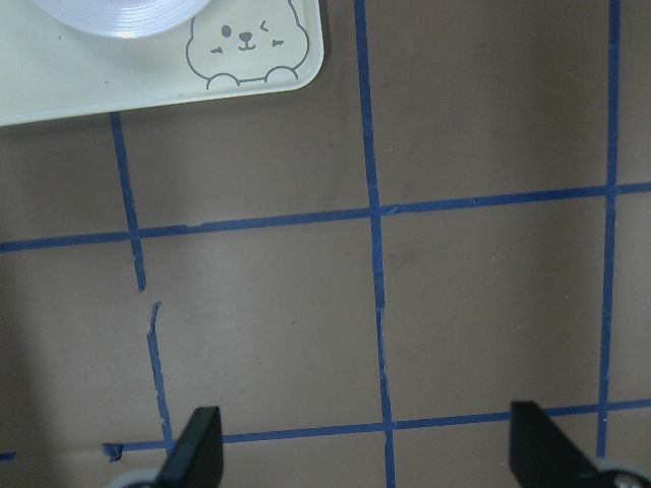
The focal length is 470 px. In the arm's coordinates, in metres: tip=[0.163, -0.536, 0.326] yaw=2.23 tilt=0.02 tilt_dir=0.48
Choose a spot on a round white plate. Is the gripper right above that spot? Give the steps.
Round white plate: pixel (125, 19)
Going straight down, the gripper lands at: (341, 258)
Offset right in the picture ≈ -0.195 m
Offset up in the picture ≈ 0.231 m
Picture right, in the arm's axes = (cos(yaw), sin(yaw)) = (cos(2.23), sin(2.23)) = (-0.612, 0.790)
Picture up, in the arm's axes = (-sin(yaw), cos(yaw)) = (-0.790, -0.612)
Move = offset right × picture right + offset up × picture up = -0.195 × (-0.612, 0.790) + 0.231 × (-0.790, -0.612) = (-0.063, -0.295) m
Goal = tip + move = (0.163, -0.536) + (-0.063, -0.295) = (0.100, -0.831) m
Length of the move = √((-0.063)² + (-0.295)²) = 0.302 m
Lined up (within 0.02 m)? 0.302 ≥ 0.02, so no
